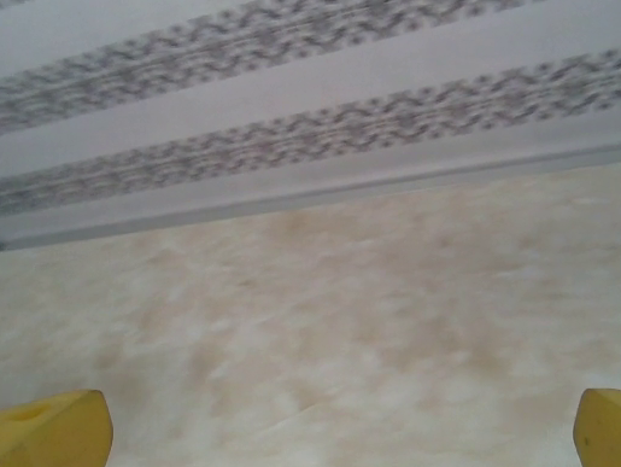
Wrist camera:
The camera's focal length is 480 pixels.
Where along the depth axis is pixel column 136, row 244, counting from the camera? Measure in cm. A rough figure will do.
About 68 centimeters
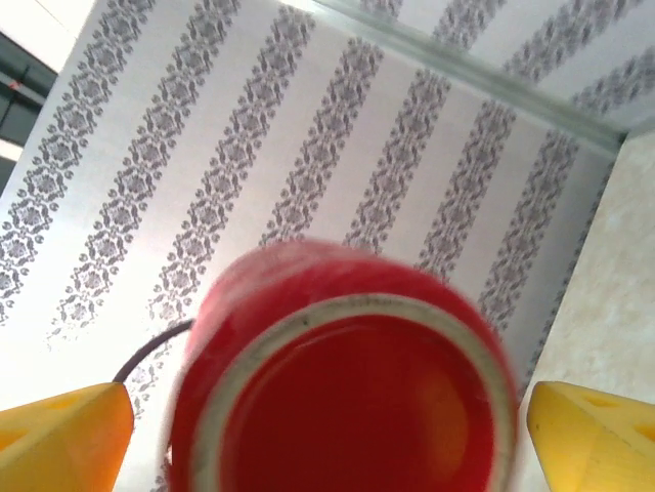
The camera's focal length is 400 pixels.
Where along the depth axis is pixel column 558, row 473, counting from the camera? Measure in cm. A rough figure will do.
About 8 centimeters
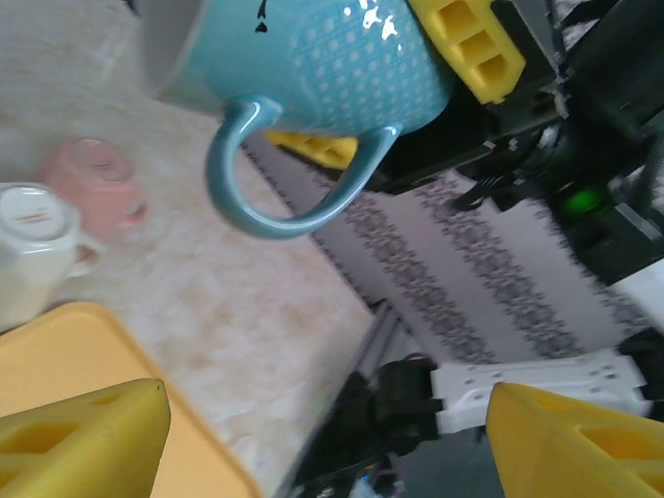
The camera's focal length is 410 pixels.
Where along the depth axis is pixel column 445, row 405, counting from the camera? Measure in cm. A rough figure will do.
About 42 centimeters
